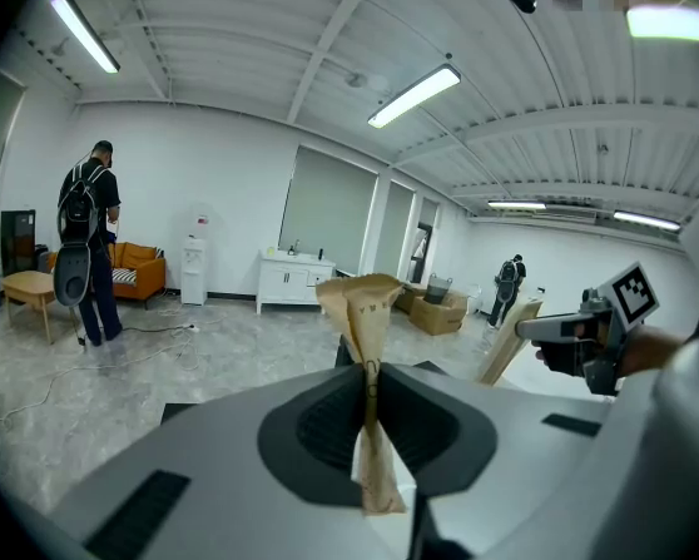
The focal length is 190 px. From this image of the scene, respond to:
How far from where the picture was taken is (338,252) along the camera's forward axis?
3295 millimetres

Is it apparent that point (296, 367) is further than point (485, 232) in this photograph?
No

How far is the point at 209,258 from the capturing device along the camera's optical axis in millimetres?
2371

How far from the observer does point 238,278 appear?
262.3cm

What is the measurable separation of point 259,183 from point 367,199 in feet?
6.032

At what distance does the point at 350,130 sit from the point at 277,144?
1.124m

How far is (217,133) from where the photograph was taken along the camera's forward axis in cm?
194.1

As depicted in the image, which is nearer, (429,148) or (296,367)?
(296,367)

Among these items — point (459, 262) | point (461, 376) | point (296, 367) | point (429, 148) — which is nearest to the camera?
point (296, 367)

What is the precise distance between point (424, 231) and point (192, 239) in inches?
170.69

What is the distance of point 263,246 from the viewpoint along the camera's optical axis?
269.0 cm

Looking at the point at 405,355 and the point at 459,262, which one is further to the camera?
the point at 459,262

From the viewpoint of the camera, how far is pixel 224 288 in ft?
8.393

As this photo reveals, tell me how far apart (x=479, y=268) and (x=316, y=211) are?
4.176 metres

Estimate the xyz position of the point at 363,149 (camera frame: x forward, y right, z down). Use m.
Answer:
(2.652, 0.201, -2.103)

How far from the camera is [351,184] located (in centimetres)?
305.3

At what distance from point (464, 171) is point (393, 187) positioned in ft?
4.493

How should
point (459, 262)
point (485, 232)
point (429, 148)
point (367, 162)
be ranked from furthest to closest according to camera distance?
point (459, 262)
point (485, 232)
point (367, 162)
point (429, 148)

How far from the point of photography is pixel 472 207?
405.6cm

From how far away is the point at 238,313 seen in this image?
225.7cm

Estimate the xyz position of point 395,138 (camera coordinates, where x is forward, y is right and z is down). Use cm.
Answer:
(242.9, 67.4, -219.8)

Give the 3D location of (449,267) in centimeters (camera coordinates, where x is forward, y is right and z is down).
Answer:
(454.5, 260.8, -31.4)

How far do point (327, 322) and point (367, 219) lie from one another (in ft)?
6.510
